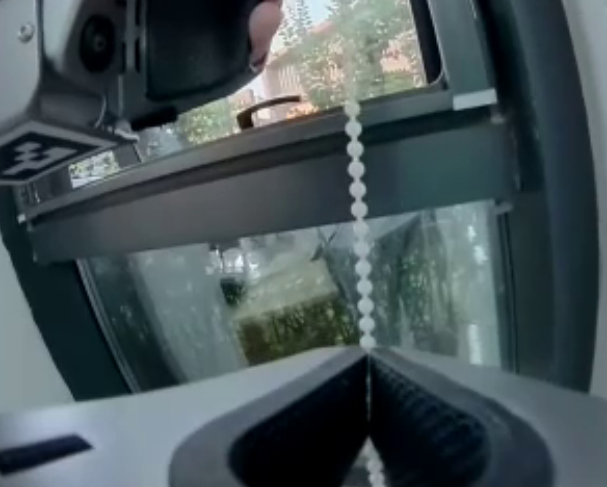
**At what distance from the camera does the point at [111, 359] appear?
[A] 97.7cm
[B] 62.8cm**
B

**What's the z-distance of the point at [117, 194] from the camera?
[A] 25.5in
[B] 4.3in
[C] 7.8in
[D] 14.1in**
D

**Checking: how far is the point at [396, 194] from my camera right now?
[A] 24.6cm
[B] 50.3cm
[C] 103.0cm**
A

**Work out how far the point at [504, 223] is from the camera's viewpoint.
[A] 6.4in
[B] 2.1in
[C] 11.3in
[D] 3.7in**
C

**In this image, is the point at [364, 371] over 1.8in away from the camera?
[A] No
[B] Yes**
B

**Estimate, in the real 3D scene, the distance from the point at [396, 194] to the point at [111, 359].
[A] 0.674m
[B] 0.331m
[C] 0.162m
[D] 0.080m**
A

